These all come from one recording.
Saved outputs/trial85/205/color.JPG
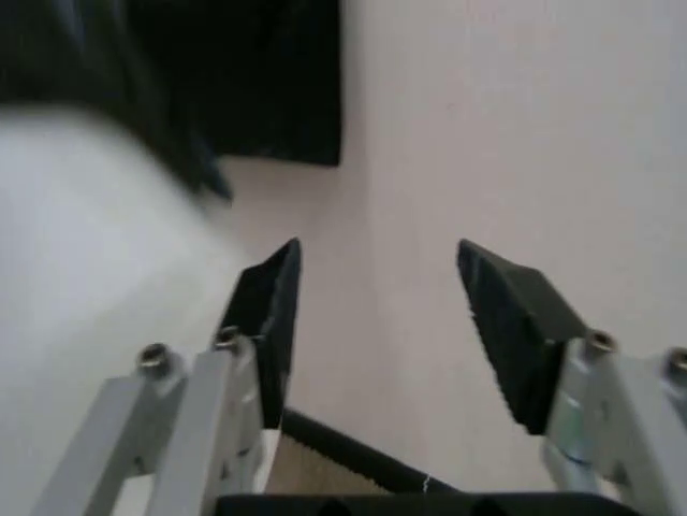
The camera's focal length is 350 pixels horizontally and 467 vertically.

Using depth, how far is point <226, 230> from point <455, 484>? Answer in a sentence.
From point <226, 230> to point <455, 484> it is 40.4 cm.
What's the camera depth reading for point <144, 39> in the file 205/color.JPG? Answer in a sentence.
Measured from the camera, point <144, 39> in the file 205/color.JPG is 35.4 cm away.
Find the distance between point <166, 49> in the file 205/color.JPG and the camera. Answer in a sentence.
Point <166, 49> in the file 205/color.JPG is at a depth of 34.7 cm.
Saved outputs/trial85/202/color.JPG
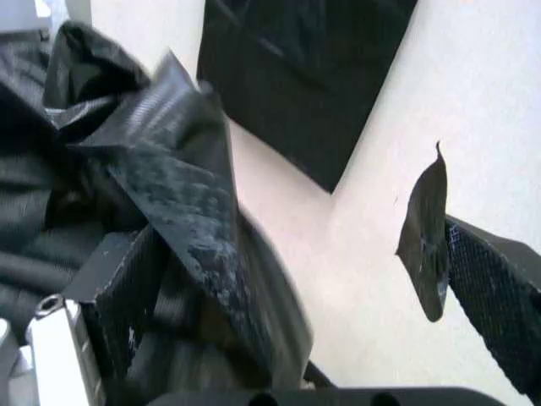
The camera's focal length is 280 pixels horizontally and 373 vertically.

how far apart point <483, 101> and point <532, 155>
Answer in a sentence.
As the crow flies, point <483, 101> to point <532, 155> is 7.3 cm.
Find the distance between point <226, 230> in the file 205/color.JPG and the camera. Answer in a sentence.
In camera coordinates, point <226, 230> in the file 205/color.JPG has a depth of 48.5 cm.
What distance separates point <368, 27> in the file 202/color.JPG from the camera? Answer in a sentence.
Measured from the camera, point <368, 27> in the file 202/color.JPG is 35.3 cm away.
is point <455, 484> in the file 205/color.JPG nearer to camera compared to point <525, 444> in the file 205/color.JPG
no
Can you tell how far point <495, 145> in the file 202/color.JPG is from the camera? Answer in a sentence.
Judging by eye, point <495, 145> in the file 202/color.JPG is 33.7 cm from the camera.
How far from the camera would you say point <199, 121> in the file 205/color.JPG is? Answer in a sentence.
Point <199, 121> in the file 205/color.JPG has a depth from the camera of 36.4 cm.
